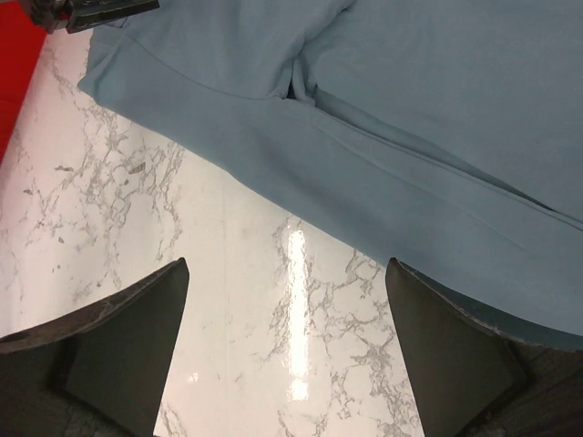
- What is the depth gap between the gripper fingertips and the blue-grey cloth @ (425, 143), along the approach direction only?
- Still 16.0 cm.
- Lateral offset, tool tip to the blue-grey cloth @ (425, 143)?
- Probably 11.7 cm right.
